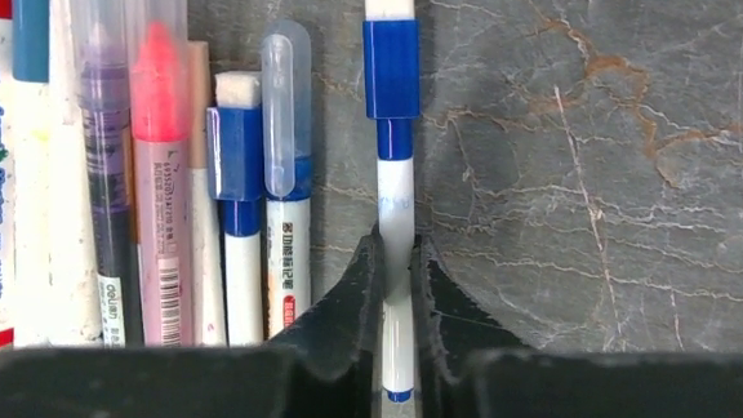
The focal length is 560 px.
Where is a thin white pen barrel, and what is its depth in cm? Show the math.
Pixel: (285, 213)
Opposite edges: (267, 268), (308, 268)
Span in the image = 308 − 267 = 41 px
Actual span ≈ 1.1 cm
Depth = focal length × actual span ÷ span in the image = 560 × 1.1 ÷ 41 = 15.0 cm
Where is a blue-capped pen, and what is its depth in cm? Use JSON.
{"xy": [236, 152], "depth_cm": 13.4}
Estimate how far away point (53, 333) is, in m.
0.15
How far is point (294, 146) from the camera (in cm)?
13.6
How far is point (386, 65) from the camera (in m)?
0.13
